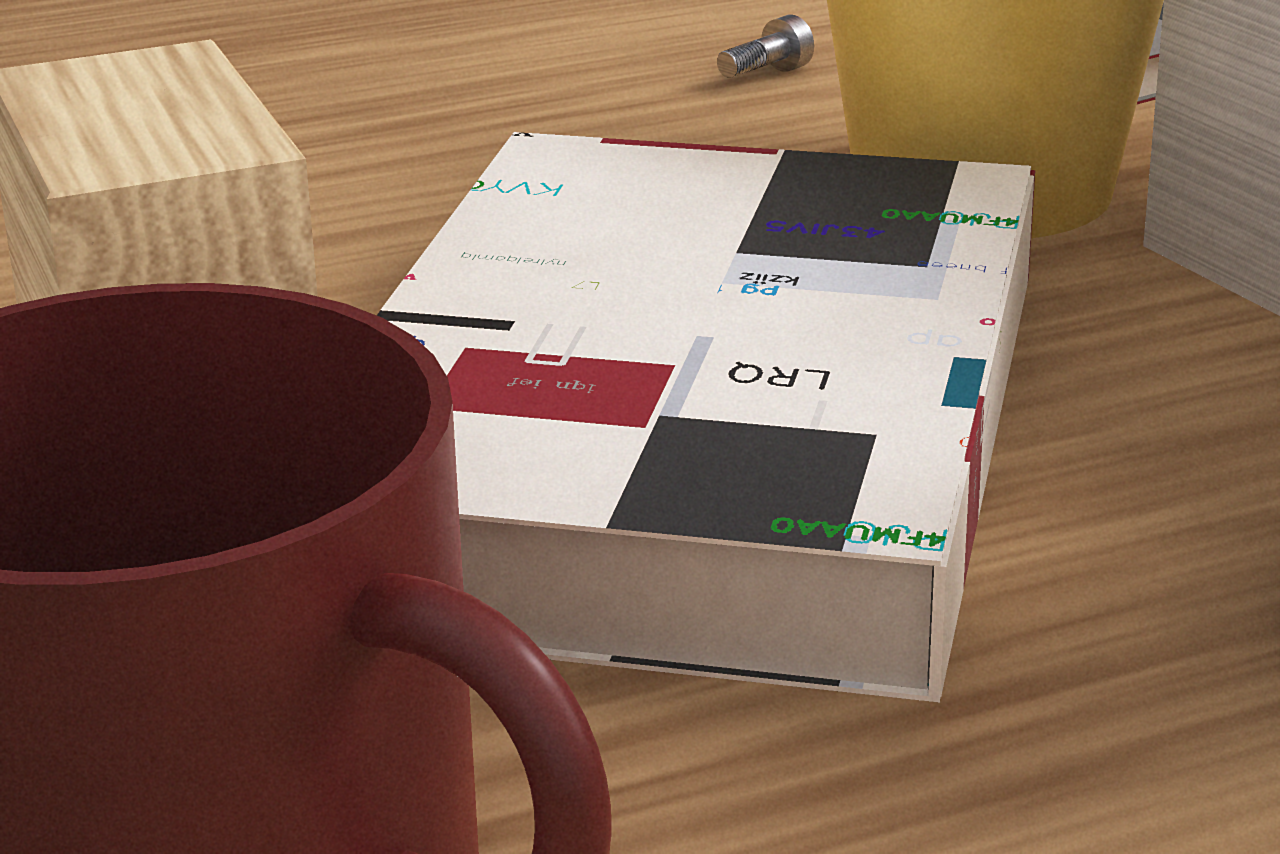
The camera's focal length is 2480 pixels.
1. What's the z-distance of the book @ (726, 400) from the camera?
around 18.2 inches
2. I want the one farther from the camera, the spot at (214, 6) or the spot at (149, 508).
the spot at (214, 6)
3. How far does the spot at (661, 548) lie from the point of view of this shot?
around 16.6 inches
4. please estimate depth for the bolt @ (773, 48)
around 27.4 inches
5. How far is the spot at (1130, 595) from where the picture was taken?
around 17.8 inches
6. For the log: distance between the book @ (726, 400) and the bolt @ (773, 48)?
around 10.1 inches
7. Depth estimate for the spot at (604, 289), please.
around 20.0 inches
